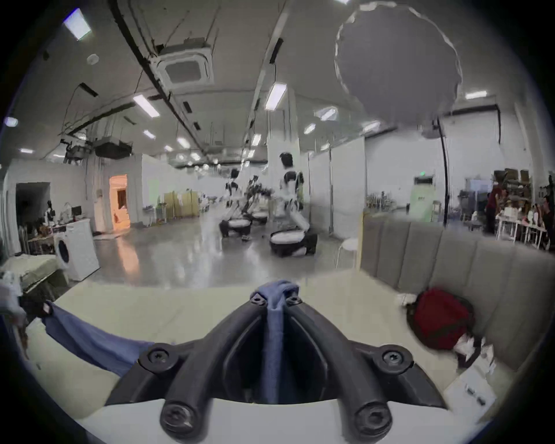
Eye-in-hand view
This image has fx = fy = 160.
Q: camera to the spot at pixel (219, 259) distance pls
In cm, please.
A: Roughly 246.1 centimeters.
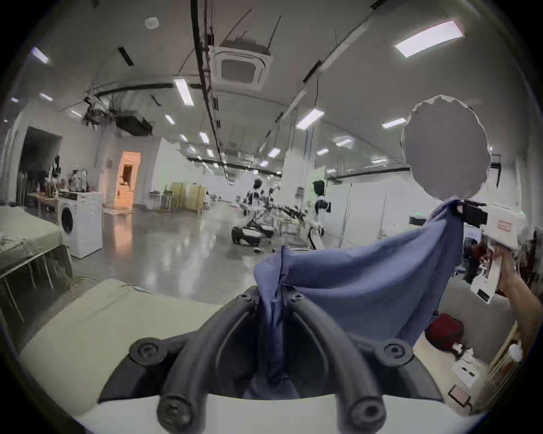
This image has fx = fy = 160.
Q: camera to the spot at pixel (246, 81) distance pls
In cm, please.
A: Roughly 228.5 centimeters.
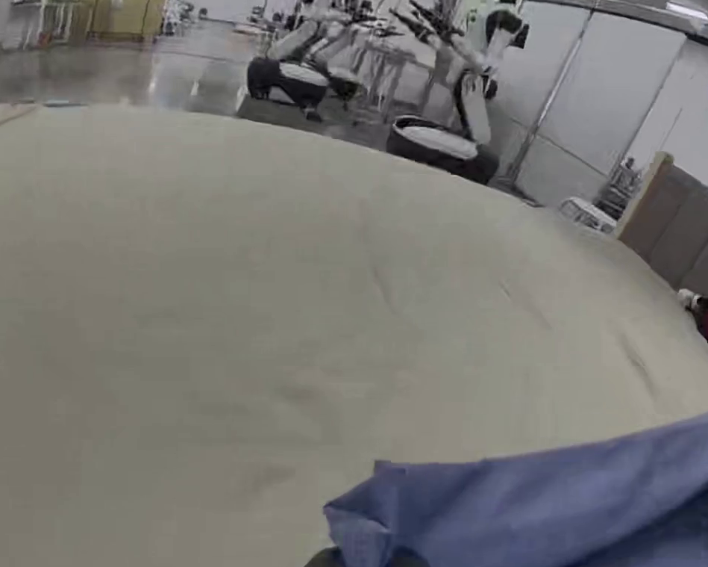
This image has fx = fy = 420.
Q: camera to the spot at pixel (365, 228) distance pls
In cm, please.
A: Roughly 60.3 centimeters.
